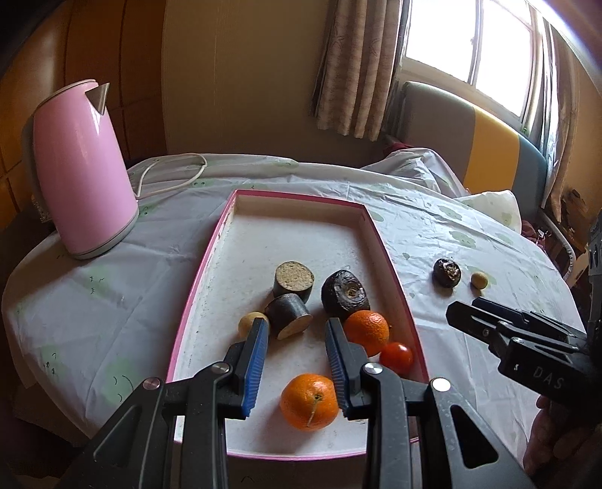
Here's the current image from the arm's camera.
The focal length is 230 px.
Question: distance the point at (476, 213) and the point at (109, 259)
A) 43.4 cm
B) 76.1 cm
C) 133.5 cm
D) 24.8 cm
Answer: B

Question: I'd like the distance from the camera to the point at (298, 298).
A) 30.8 cm
B) 51.1 cm
C) 18.6 cm
D) 11.2 cm
Answer: C

Question: Given the point at (310, 138) and the point at (109, 259), return the one farther from the camera.
A) the point at (310, 138)
B) the point at (109, 259)
Answer: A

